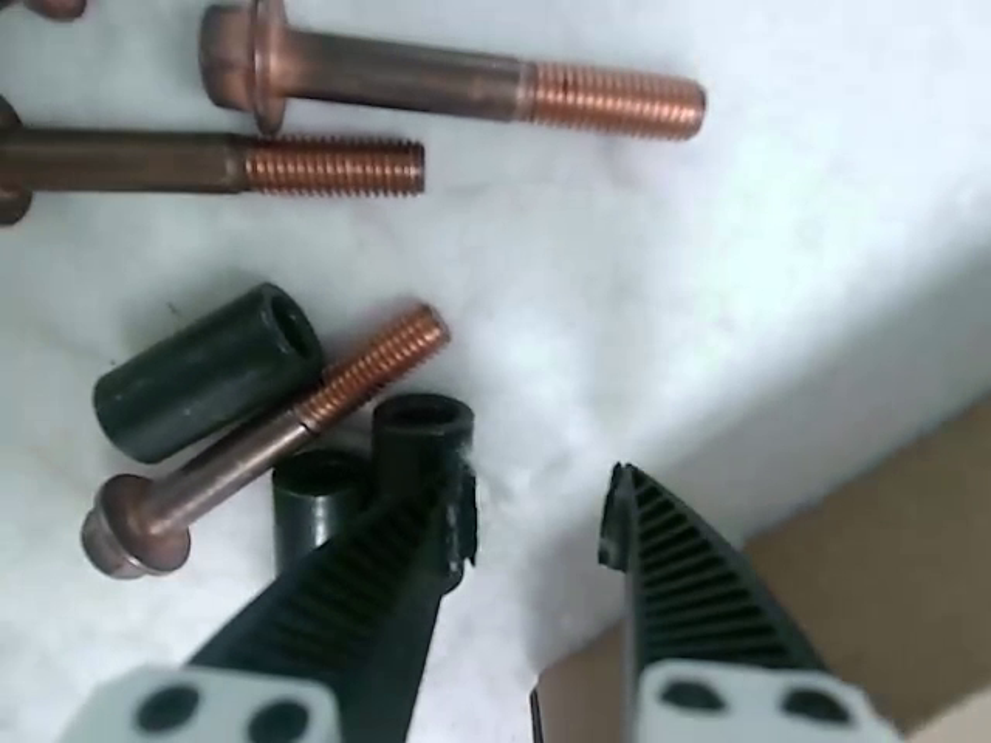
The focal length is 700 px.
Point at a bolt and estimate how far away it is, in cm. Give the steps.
Pixel: (265, 441)
Opposite edges: (87, 556), (402, 376)
Size in the image = sqrt((402 - 87)^2 + (556 - 376)^2) = 363 px
Physical size: about 6.2 cm
Depth = focal length * physical size / size in the image = 700 * 6.2 / 363 = 12.0 cm
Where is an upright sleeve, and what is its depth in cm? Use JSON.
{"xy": [421, 432], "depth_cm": 11.8}
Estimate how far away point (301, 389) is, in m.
0.12
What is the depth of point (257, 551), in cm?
13.5
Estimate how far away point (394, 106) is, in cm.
10.5
